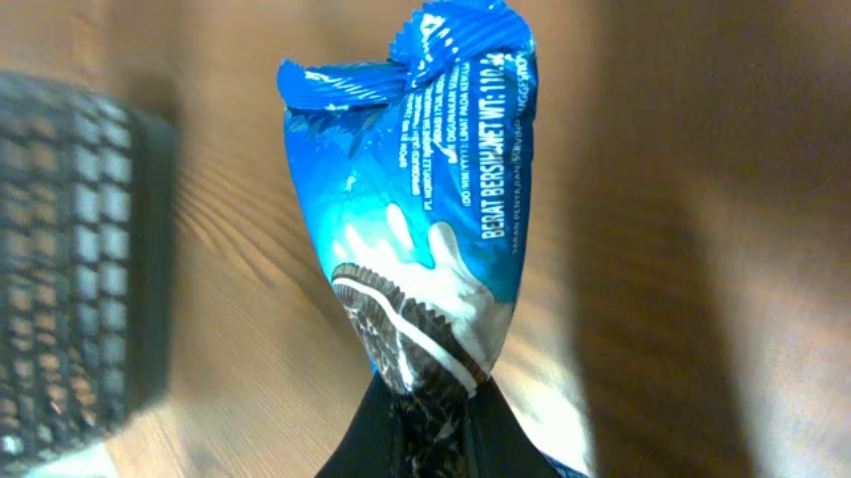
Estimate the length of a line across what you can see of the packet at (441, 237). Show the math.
Physical size ≈ 4.0 cm
Endpoints: (311, 237), (525, 237)
Apparent size = 525 − 311 = 214 px
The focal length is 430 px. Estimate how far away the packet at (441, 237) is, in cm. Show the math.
Distance = focal length × physical size / apparent size = 430 × 4.0 / 214 = 8.0 cm
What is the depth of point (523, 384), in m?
0.167
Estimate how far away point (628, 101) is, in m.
0.136
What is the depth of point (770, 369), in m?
0.115
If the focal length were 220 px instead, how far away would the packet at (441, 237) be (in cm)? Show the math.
Distance = focal length × physical size / apparent size = 220 × 4.0 / 214 = 4.1 cm
